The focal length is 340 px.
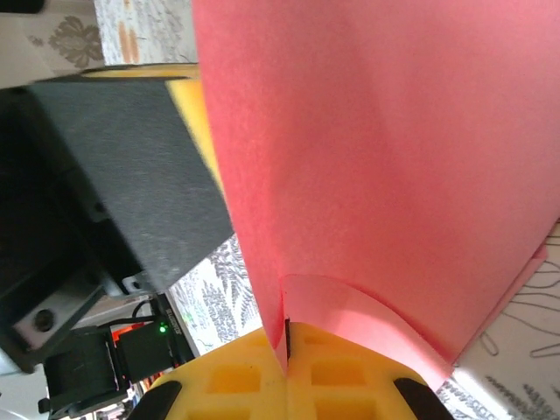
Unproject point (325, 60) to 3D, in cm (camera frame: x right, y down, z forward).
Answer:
(0.9, -3.2, 7.4)

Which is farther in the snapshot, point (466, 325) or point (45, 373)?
point (45, 373)

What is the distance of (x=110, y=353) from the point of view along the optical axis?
38.7cm

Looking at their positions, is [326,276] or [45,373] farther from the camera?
[45,373]

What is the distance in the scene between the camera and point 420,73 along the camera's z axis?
61 mm

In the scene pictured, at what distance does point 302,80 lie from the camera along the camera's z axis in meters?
0.079

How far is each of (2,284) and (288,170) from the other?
72 millimetres

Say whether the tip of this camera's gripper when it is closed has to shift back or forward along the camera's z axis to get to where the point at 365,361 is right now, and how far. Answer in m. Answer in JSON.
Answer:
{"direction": "back", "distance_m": 0.024}

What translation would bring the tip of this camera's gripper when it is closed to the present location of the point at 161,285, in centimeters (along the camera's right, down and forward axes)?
(-3.5, -1.4, 0.2)

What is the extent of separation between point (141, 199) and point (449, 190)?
69 millimetres

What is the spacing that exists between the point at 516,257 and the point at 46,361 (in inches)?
16.77

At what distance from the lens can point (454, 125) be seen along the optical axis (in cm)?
6.0

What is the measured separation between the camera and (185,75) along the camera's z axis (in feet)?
0.229

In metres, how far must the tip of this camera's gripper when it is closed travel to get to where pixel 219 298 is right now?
0.165

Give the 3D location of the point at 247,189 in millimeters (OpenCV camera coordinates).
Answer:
(-8, -5, 79)

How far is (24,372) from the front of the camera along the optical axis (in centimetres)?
8.6

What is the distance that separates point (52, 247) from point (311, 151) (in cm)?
7.3

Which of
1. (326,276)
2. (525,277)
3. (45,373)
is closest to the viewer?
(525,277)

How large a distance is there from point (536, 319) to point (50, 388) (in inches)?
16.62

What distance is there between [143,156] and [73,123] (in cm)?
1.7

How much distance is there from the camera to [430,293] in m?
0.076

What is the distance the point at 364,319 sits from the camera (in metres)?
0.090

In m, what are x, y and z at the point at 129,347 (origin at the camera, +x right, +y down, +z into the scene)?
(-0.180, 0.163, 0.400)

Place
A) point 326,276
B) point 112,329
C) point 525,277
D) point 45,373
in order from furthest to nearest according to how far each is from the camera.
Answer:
point 112,329, point 45,373, point 326,276, point 525,277

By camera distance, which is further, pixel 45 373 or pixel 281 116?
pixel 45 373

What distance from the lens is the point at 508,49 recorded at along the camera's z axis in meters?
0.052

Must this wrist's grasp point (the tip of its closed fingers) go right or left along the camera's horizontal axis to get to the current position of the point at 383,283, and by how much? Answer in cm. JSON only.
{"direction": "right", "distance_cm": 2.3}
